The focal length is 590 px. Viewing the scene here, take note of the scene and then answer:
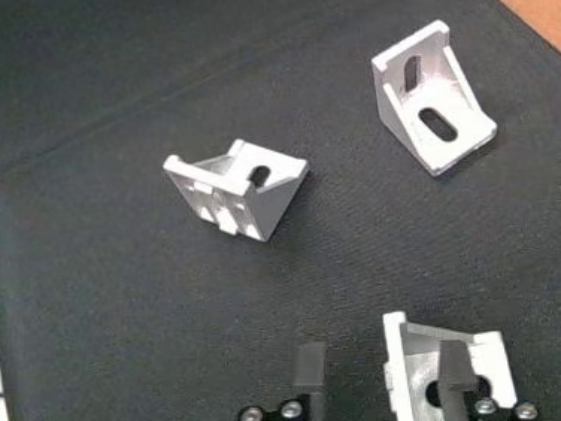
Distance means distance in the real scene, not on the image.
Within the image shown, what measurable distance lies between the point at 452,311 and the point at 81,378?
5.50 inches

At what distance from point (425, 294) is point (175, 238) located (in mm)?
105

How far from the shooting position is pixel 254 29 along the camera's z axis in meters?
0.304

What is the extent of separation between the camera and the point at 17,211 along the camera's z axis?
275mm

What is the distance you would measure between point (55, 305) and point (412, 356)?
0.489 ft

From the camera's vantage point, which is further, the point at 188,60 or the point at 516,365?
the point at 188,60

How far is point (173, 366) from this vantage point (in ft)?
0.741

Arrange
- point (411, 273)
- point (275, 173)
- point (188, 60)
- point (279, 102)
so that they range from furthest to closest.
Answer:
point (188, 60) > point (279, 102) > point (275, 173) > point (411, 273)

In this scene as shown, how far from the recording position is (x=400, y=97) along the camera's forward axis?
0.247 metres

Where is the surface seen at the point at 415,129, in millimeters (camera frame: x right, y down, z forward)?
(58, -35, 246)

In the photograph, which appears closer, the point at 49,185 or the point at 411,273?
the point at 411,273

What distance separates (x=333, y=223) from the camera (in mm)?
241

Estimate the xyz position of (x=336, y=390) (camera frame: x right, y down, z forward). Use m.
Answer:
(0.020, 0.063, 0.210)

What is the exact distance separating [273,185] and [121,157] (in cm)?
8.9

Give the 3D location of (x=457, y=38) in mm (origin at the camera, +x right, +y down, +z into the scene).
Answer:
(87, -85, 276)

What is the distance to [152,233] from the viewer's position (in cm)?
25.5

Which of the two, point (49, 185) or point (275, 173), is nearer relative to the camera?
point (275, 173)

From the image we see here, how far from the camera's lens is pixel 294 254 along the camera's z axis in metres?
0.238

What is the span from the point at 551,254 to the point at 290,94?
136 mm

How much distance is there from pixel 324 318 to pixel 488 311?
2.38 inches

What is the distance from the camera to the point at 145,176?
0.886ft

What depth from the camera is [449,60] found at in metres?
0.234

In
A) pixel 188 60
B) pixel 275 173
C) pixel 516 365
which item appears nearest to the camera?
pixel 516 365
